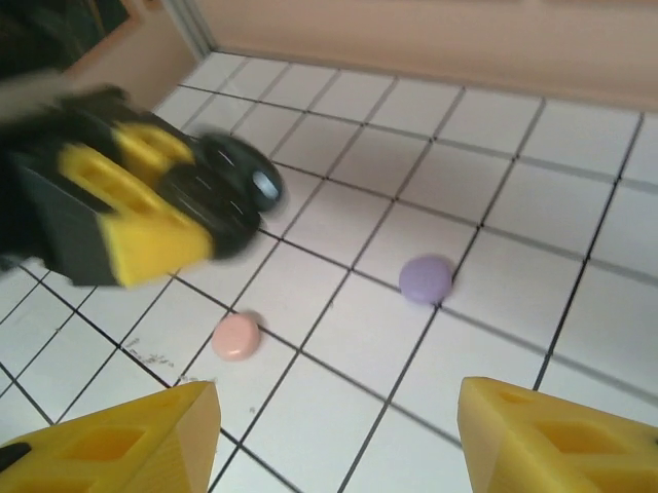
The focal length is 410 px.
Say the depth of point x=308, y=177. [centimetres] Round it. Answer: The depth is 52 cm.
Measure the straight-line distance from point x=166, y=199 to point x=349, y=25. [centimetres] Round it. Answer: That's roughly 55 cm.
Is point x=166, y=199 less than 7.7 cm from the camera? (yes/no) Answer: no
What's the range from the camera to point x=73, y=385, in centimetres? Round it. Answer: 45 cm from the camera.
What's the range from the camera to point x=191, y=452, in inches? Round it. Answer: About 3 in.
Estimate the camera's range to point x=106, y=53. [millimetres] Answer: It's roughly 691 mm from the lens.
